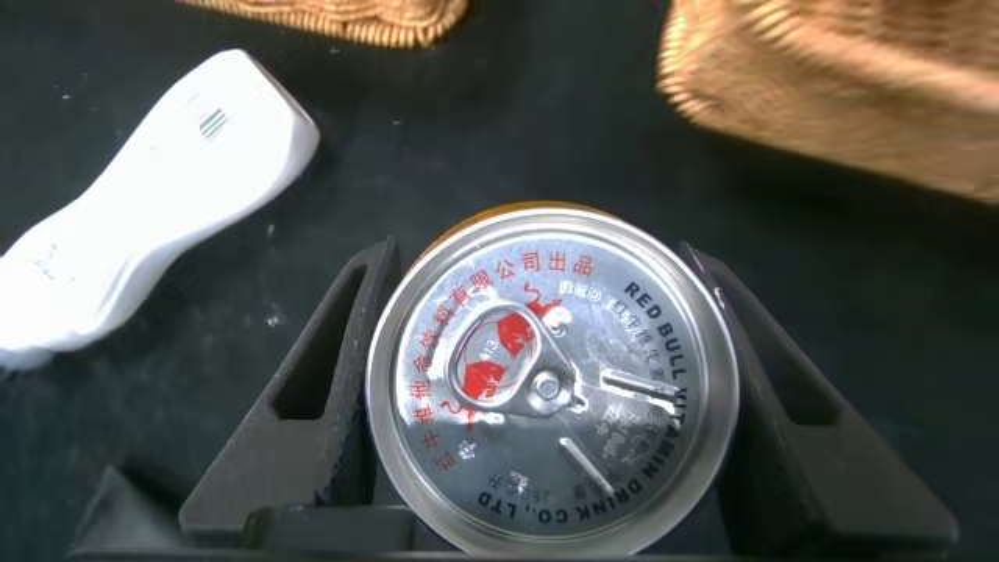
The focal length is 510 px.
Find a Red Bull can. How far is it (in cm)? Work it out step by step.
Location: (553, 389)
Opposite edges: (367, 379), (735, 379)
Size in the image = 735 - 367 = 368 px
Physical size ≈ 6.6 cm
Depth = focal length × physical size / size in the image = 510 × 6.6 / 368 = 9.1 cm
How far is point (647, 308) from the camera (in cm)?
9.2
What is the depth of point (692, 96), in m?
0.183
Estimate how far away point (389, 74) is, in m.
0.196
